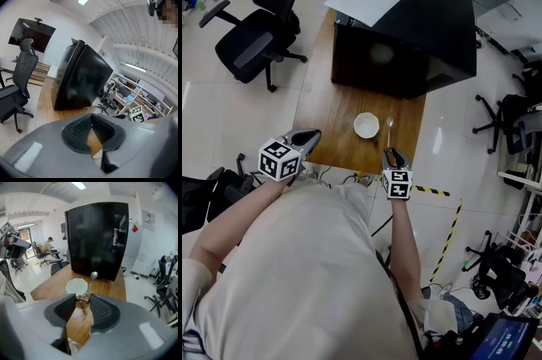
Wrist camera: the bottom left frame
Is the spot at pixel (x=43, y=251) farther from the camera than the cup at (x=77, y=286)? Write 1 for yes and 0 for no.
1
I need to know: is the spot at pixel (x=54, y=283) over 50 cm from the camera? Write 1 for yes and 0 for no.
0
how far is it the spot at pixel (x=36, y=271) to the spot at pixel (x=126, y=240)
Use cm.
288.5 cm
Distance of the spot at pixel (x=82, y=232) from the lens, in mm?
256 mm
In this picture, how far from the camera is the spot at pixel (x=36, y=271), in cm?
164.1 cm
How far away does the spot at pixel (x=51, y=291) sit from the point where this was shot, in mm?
283 mm
